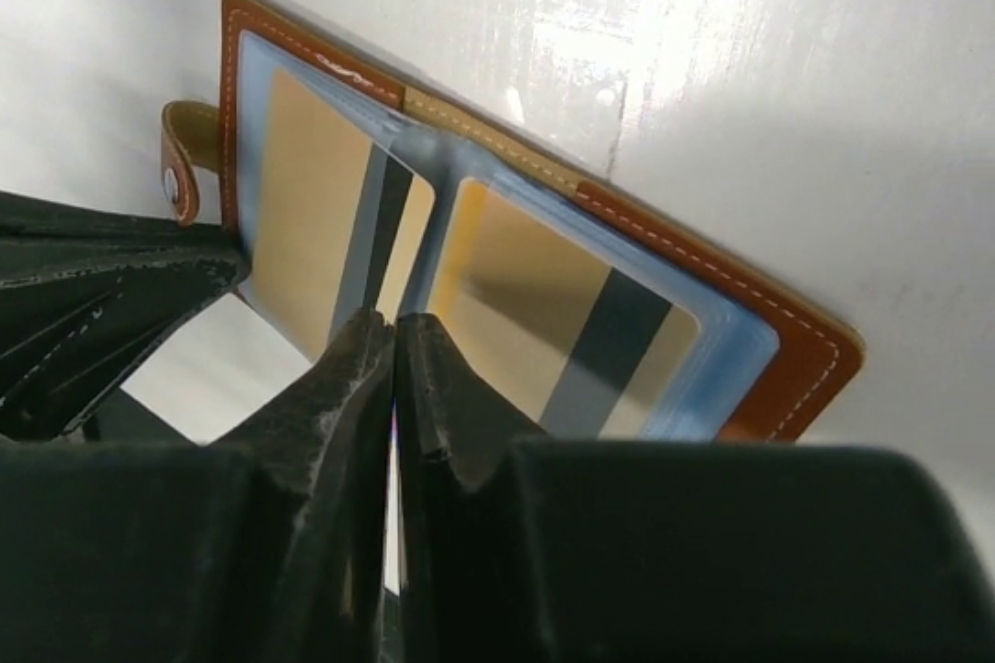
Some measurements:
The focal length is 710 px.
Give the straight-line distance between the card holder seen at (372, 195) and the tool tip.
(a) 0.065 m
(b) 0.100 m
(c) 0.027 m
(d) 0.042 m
(d) 0.042 m

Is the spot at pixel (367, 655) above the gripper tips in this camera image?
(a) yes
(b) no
(b) no

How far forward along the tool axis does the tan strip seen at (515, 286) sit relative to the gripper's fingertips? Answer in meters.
0.014 m

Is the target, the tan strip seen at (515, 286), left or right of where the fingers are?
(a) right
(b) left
(a) right

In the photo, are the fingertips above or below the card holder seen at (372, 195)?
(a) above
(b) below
(b) below

